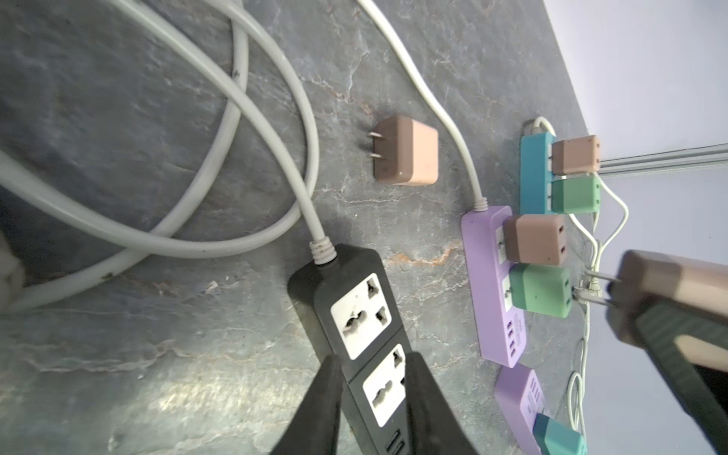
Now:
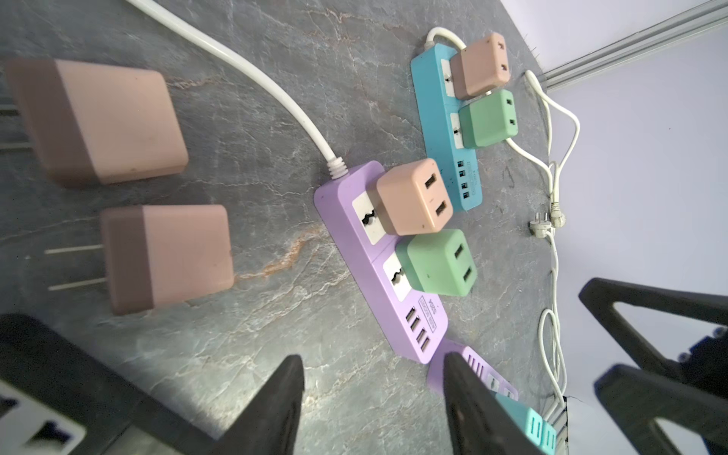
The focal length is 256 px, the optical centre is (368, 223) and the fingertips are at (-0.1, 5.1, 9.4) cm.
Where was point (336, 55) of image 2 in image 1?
[485, 127]
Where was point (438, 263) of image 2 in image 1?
[550, 287]
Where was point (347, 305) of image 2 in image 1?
[463, 304]
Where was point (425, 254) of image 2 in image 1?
[540, 279]
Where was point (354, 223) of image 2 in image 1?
[494, 245]
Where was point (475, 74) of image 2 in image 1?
[574, 160]
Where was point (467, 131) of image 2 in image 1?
[557, 199]
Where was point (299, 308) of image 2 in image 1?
[442, 295]
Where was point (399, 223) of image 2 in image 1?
[525, 253]
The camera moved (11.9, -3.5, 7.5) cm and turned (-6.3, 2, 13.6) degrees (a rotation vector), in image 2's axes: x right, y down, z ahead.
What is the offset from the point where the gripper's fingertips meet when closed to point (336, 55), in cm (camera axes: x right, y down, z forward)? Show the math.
In image 1: (485, 127)
Lens distortion: small
Corrected for the turn = (485, 127) rotated by (6.3, -2, -13.6) degrees = (450, 70)
Shift in x = 450 - 336 = 114 px
Pixels from centre = 450 - 368 = 82 px
Depth = (focal length * move right - pixels from centre * move ahead) / shift = (256 * 11.9 - 82 * 7.5) / 114 = (3046.4 - 615) / 114 = 2431.4 / 114 = 21.3 cm
Right of the camera: about -2.7 cm
Down from the camera: about -13.0 cm
From the fingertips = (right, down, depth) - fingertips = (-2.7, -13.0, 21.3) - (-0.1, 5.1, 9.4) = (-2.6, -18.1, 11.9) cm
Would the fingertips close on that exact spot? no
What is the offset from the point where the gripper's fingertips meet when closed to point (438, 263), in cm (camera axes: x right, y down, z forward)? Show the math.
In image 1: (550, 287)
Lens distortion: small
Corrected for the turn = (550, 287) rotated by (6.3, -2, -13.6) degrees = (541, 215)
Shift in x = 541 - 438 = 103 px
Pixels from centre = 541 - 368 = 173 px
Depth = (focal length * move right - pixels from centre * move ahead) / shift = (256 * 11.9 - 173 * 7.5) / 103 = (3046.4 - 1297.5) / 103 = 1748.9 / 103 = 17.0 cm
Right of the camera: about 4.7 cm
Down from the camera: about 2.5 cm
From the fingertips = (right, down, depth) - fingertips = (4.7, 2.5, 17.0) - (-0.1, 5.1, 9.4) = (4.8, -2.6, 7.6) cm
Would the fingertips close on that exact spot? no
